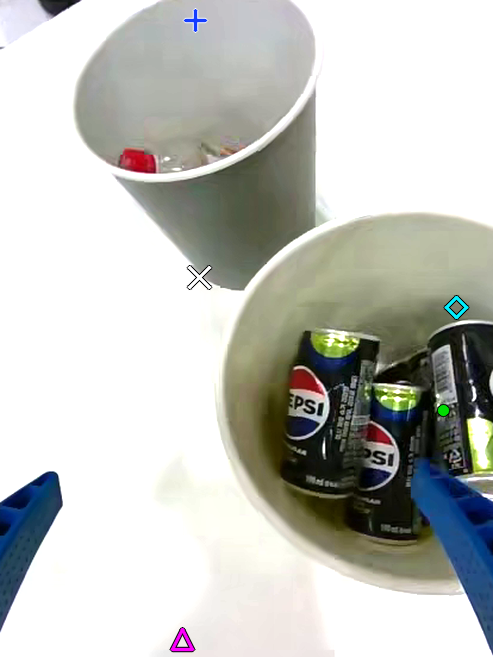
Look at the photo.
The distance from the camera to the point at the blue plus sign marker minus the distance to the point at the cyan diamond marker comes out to eighty-four millimetres.
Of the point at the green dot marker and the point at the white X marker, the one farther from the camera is the point at the white X marker.
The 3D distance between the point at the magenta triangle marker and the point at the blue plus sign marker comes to five hundred sixty-four millimetres.
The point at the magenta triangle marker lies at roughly four hundred fifteen millimetres from the camera.
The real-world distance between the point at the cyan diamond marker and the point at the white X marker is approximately three hundred two millimetres.
